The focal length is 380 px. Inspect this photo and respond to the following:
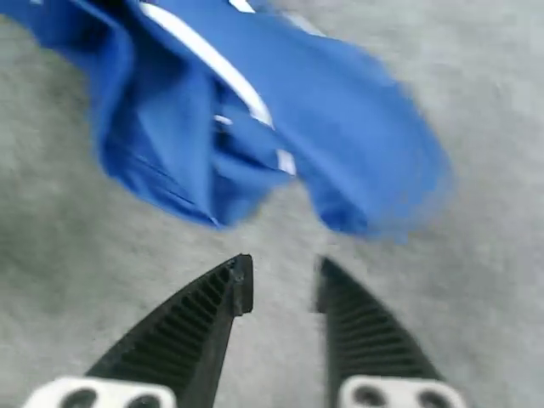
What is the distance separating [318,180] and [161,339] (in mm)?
152

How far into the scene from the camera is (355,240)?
0.242 m

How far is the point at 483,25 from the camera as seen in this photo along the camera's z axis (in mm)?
221

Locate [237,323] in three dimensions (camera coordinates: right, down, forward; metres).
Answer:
(-0.028, 0.077, 0.247)

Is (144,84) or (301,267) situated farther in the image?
(301,267)

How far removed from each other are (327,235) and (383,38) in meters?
0.119

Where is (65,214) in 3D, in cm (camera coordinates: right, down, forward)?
(-12.4, 0.6, 22.1)

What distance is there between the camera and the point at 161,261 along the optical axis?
0.233 metres

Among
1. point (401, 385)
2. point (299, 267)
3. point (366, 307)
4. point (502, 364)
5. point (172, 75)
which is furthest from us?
point (502, 364)

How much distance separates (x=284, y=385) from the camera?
0.261 metres

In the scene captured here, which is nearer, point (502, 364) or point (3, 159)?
point (3, 159)

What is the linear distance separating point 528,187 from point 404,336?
0.205 meters

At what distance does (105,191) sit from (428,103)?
195 mm

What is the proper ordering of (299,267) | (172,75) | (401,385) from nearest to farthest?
(401,385) → (172,75) → (299,267)

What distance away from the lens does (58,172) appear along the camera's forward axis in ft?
0.706

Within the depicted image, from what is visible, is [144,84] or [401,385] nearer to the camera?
[401,385]

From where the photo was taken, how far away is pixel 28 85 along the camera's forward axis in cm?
20.4

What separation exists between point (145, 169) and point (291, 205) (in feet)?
0.284

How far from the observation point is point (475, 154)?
0.238m

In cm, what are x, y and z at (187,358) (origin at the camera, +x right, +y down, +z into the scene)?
(-2.1, 3.5, 8.7)

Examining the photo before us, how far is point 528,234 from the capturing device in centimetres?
25.3

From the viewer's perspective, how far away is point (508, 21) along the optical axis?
0.729 ft

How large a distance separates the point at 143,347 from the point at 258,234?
0.149m
